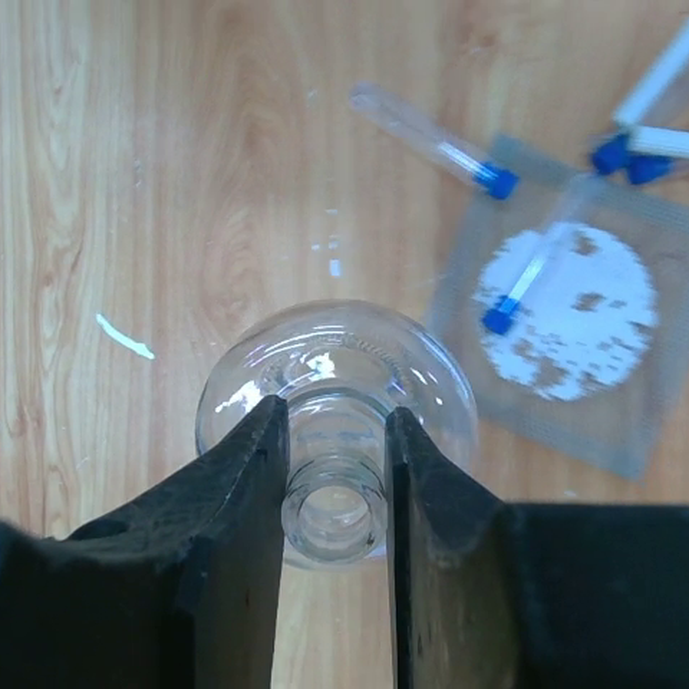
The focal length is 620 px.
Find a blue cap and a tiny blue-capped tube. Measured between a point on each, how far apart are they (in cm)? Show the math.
Blue cap: pixel (497, 180), depth ≈ 26.6 cm
Tiny blue-capped tube: pixel (388, 111), depth ≈ 28.2 cm
Offset in the image plane ≈ 5.9 cm
Depth offset = 28.2 − 26.6 = 1.6 cm
Total distance = √(offset in the image plane² + depth offset²) = √(5.9² + 1.6²) = 6.1 cm
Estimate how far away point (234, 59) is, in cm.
28.1
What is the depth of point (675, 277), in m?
0.29
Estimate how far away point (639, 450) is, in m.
0.30
